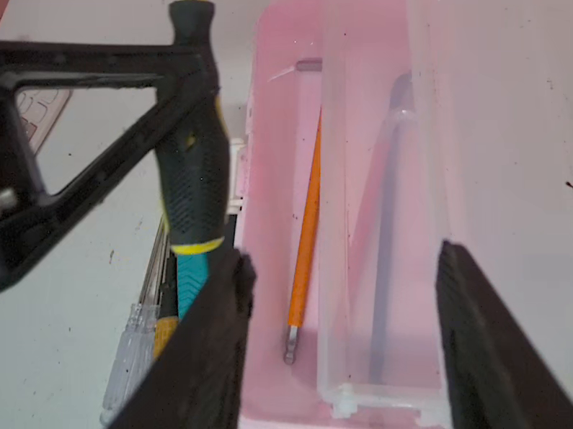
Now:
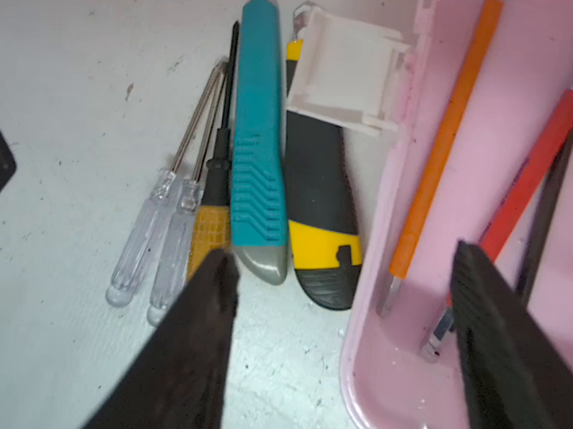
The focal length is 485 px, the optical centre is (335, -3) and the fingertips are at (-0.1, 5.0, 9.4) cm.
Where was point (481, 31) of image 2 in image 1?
[320, 120]
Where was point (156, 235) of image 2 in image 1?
[130, 357]
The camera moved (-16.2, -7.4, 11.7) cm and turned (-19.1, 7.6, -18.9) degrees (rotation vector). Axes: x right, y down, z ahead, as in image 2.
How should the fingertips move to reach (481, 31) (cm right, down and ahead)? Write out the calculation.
Match in image 1: (320, 120)
Lens distortion: small
With the camera's turn undone = (320, 120) rotated by (19.1, -7.6, 18.9) degrees = (244, -63)
Parallax in x = 244 − 481 = -237 px
Pixels from centre = 244 − 335 = -91 px
Depth = (focal length × move right − pixels from centre × move ahead) ÷ parallax = (485 × (-16.2) − (-91) × 11.7) ÷ (-237) = (-7857 − (-1064.7)) ÷ (-237) = -6792.3 ÷ (-237) = 28.7 cm
Right of the camera = (x − centre x) × depth ÷ focal length = (481 − 335) × 28.7 ÷ 485 = 8.6 cm
Down from the camera = (y − centre y) × depth ÷ focal length = (31 − (-3)) × 28.7 ÷ 485 = 2.0 cm
Offset = (right, down, depth) − fingertips = (8.6, 2.0, 28.7) − (-0.1, 5.0, 9.4) = (8.7, -3.0, 19.3) cm
Would the fingertips close on that exact spot? no
